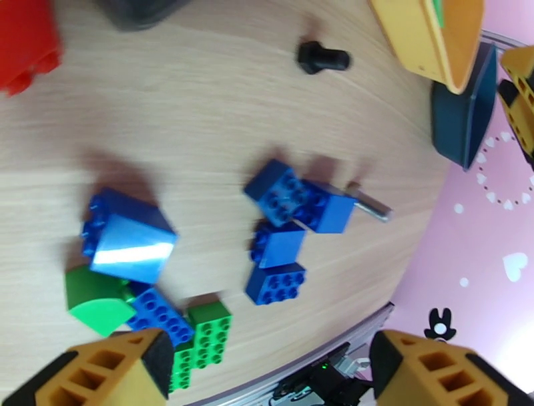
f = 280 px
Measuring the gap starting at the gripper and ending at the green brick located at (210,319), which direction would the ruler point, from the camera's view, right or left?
left

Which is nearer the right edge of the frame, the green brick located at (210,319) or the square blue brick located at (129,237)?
the green brick

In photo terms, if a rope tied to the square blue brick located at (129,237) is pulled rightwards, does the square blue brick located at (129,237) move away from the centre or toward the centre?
toward the centre

